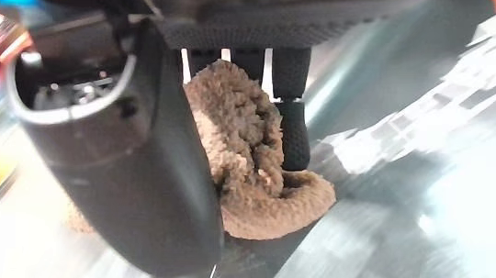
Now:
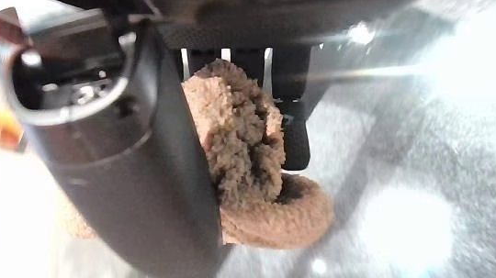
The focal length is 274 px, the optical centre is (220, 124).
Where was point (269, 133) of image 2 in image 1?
moved
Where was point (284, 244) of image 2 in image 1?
moved
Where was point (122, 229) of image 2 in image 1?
on the gripper
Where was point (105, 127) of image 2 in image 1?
on the gripper
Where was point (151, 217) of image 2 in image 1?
on the gripper
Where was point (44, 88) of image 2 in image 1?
on the gripper
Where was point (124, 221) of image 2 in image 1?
on the gripper
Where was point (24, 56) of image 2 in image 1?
on the gripper
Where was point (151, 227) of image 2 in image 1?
on the gripper
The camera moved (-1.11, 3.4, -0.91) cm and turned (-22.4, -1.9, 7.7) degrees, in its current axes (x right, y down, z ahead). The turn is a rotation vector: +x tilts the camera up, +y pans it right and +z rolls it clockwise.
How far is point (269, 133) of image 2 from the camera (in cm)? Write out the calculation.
Match in image 1: it moved, so can't triangulate
Depth by eye ≈ 8.2 cm
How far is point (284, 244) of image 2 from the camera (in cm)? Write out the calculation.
Match in image 1: it moved, so can't triangulate
Depth by eye ≈ 7.7 cm
